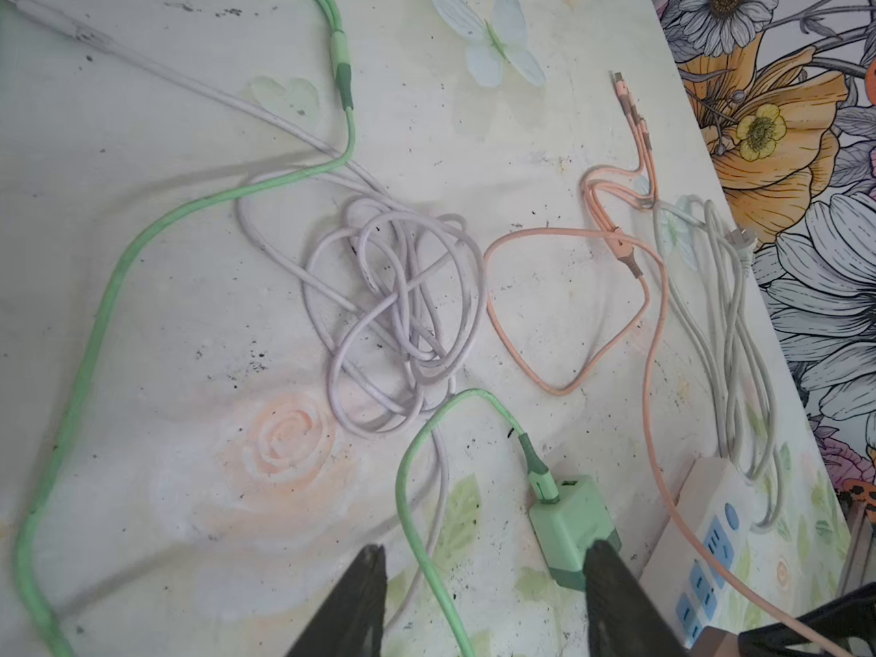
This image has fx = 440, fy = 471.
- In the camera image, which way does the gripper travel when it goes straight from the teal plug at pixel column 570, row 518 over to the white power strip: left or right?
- right
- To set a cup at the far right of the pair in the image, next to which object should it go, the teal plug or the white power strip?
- the white power strip
